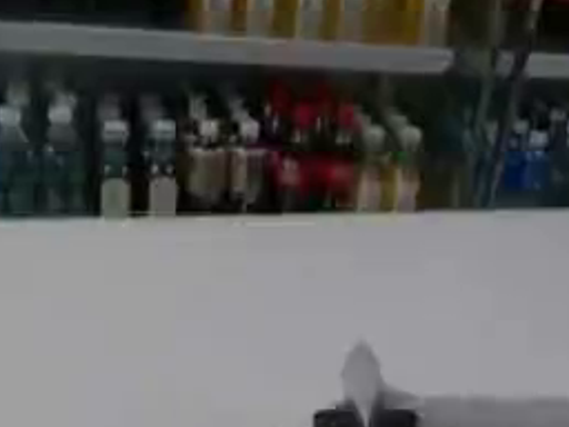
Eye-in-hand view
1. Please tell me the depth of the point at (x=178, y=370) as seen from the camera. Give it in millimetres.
about 293 mm
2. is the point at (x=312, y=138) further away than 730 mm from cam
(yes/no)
yes
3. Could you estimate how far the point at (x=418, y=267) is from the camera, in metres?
about 0.391 m
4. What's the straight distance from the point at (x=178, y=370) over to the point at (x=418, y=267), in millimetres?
about 154 mm
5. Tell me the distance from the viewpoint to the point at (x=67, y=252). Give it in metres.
about 0.367 m
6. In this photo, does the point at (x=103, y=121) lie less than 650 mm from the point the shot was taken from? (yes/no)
no
